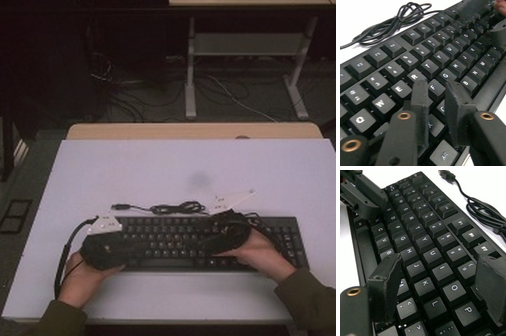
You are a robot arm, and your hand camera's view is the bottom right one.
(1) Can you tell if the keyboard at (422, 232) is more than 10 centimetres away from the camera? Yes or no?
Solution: yes
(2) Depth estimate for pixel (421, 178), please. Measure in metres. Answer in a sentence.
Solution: From where the picture was taken, pixel (421, 178) is about 0.222 metres away.
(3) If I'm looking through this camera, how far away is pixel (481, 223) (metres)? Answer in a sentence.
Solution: The distance from the camera to pixel (481, 223) is 0.174 metres.
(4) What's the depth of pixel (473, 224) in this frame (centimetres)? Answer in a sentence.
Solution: The depth of pixel (473, 224) is 15.1 centimetres.
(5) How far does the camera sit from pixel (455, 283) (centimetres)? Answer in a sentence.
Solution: The depth of pixel (455, 283) is 11.7 centimetres.
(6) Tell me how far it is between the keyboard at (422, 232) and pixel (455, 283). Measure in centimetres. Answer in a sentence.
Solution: The vector from the keyboard at (422, 232) to pixel (455, 283) has a length of 6.6 centimetres.
